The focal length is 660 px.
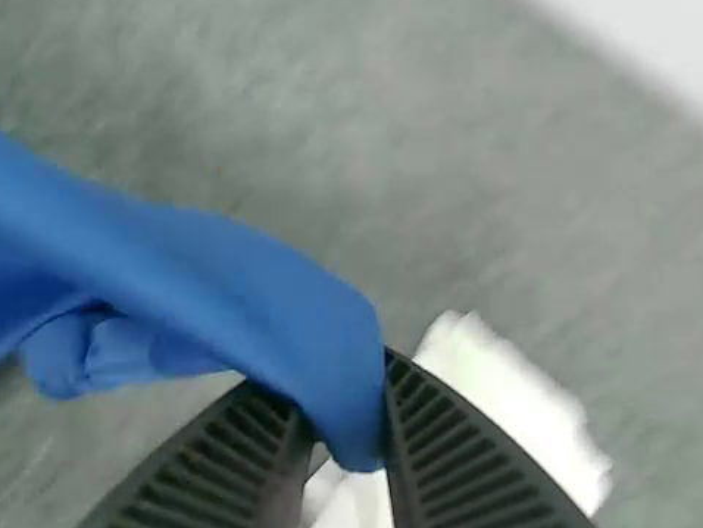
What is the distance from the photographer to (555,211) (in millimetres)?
459

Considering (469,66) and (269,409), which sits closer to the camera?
(269,409)

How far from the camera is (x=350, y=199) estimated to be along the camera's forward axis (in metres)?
0.398

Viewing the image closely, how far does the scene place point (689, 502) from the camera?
456mm

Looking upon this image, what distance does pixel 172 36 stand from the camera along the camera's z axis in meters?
0.375

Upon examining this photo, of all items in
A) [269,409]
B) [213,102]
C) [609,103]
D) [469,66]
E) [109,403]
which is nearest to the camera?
[269,409]

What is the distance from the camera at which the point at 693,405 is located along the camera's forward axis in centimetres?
47.6

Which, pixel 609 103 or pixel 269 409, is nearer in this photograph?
pixel 269 409

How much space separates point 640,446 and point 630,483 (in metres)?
0.027

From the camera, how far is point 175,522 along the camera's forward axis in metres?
0.087

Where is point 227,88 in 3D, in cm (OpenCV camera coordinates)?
(-7.0, -10.0, 38.2)

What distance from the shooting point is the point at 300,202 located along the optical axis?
38.6cm

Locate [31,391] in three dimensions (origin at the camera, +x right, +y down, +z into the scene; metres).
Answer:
(-0.146, 0.058, 0.318)

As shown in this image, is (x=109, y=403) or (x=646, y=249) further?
(x=646, y=249)

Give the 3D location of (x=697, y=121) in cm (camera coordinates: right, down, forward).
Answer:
(29.1, -12.0, 53.8)

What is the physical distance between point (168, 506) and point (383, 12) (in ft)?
1.302

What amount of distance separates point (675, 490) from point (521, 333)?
16.3cm

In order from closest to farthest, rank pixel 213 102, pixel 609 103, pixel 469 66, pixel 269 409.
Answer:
pixel 269 409 < pixel 213 102 < pixel 469 66 < pixel 609 103

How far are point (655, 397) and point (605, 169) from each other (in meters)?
0.170

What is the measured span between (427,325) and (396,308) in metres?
0.023

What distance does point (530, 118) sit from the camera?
465mm

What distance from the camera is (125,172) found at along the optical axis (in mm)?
352

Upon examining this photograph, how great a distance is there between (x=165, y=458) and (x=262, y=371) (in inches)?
0.94
